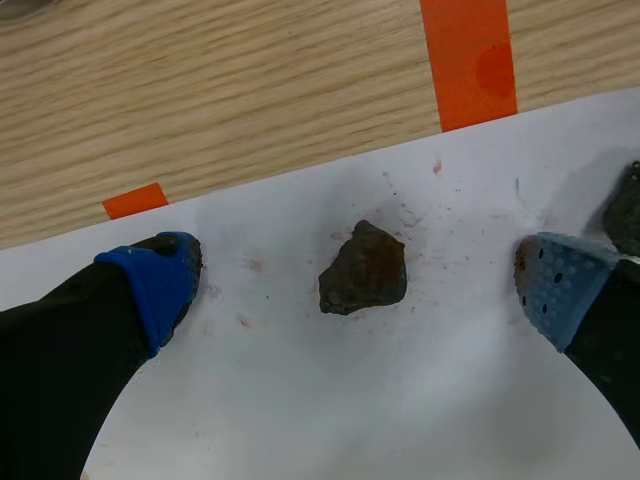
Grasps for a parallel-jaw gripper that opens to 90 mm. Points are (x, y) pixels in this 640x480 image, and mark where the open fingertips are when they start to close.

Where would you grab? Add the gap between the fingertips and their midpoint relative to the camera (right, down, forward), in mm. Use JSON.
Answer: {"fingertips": [[281, 274], [440, 263]], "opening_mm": 48, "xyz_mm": [11, 7, 119]}

